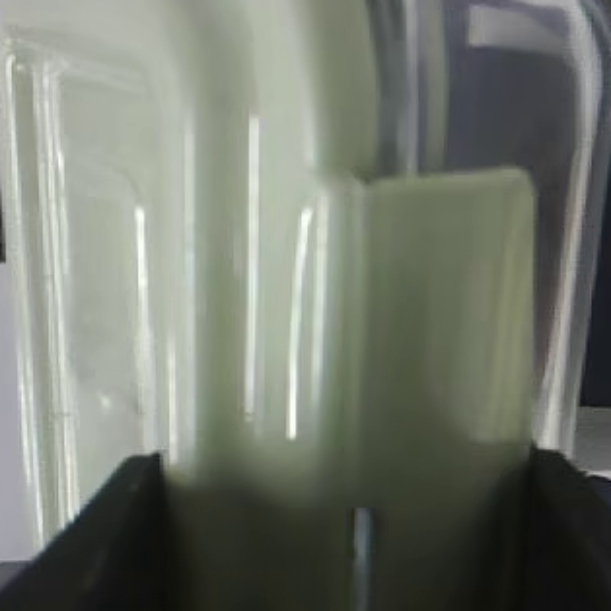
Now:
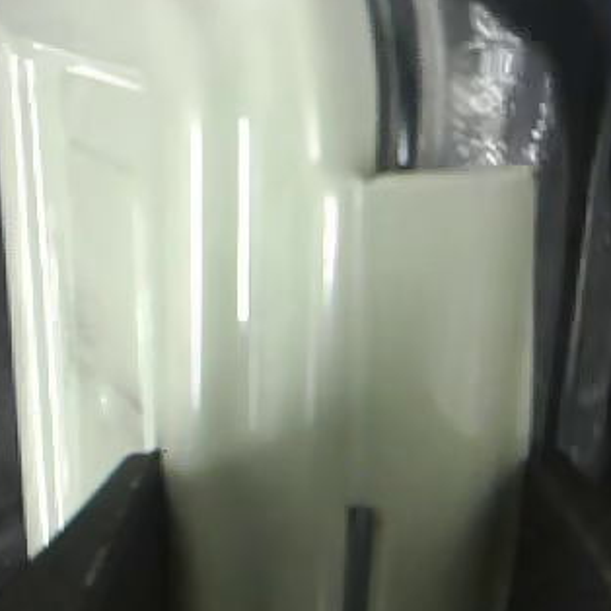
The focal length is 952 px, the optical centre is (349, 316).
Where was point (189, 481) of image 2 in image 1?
moved
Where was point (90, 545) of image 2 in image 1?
on the gripper
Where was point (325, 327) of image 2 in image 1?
moved
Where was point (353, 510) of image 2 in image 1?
moved
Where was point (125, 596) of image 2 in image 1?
on the gripper
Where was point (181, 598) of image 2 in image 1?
on the gripper
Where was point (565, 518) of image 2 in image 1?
on the gripper
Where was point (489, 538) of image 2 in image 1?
on the gripper
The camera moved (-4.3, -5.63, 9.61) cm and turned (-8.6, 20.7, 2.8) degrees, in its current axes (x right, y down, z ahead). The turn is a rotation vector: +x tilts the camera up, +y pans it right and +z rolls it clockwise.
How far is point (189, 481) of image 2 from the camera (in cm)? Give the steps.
In image 1: it moved, so can't triangulate
Depth: about 10.5 cm
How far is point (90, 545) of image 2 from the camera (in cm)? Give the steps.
In image 1: it moves with the camera, so can't triangulate
Depth: about 9.2 cm
